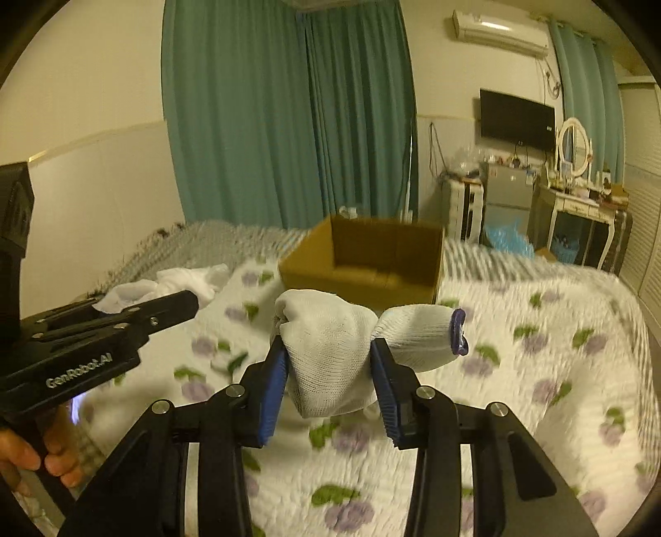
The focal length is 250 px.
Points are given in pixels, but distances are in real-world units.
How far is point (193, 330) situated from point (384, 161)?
2144 mm

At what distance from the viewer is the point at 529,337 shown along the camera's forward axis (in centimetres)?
30.6

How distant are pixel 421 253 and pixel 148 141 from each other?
1013 millimetres

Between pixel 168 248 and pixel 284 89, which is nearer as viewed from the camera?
pixel 168 248

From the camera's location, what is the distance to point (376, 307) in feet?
1.048

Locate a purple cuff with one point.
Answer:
[456, 332]

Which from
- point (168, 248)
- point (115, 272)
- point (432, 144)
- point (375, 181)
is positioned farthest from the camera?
point (375, 181)

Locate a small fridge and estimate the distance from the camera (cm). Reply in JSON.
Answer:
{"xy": [508, 198], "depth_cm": 144.9}

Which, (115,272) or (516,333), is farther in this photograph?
(115,272)

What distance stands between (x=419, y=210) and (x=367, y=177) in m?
0.560

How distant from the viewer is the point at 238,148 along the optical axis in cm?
125.5

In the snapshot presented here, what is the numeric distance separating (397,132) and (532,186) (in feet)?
3.984

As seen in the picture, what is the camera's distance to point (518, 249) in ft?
4.076

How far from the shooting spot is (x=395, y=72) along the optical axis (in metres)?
1.613

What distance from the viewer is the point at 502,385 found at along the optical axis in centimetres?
26.4

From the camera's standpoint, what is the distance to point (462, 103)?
4.961ft

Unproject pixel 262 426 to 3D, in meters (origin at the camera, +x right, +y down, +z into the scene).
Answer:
(-0.021, 0.046, 0.066)

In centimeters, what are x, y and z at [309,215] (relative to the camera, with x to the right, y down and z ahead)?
(-17.5, -54.1, 218.6)

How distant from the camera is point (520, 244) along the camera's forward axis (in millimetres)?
1238
